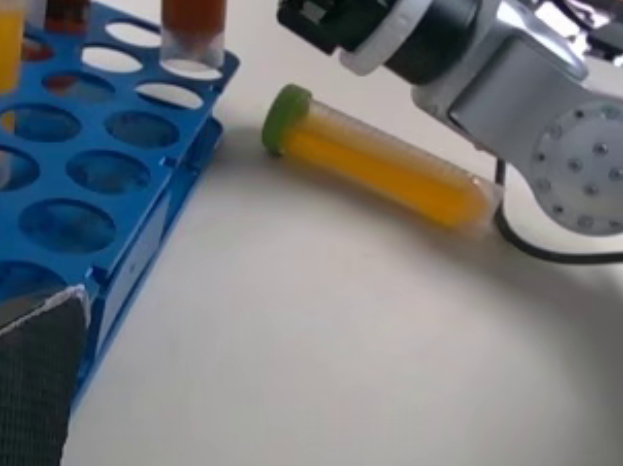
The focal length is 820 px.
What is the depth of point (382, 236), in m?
0.37
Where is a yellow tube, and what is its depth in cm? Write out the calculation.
Pixel: (378, 155)
Edges: (268, 112), (480, 218)
Span in pixels = √((480 − 268)² + (218 − 112)²) = 237 px
Real span ≈ 11.1 cm
Depth = focal length × real span / span in pixels = 820 × 11.1 / 237 = 38.4 cm
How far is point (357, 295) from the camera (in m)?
0.32
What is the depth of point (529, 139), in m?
0.35
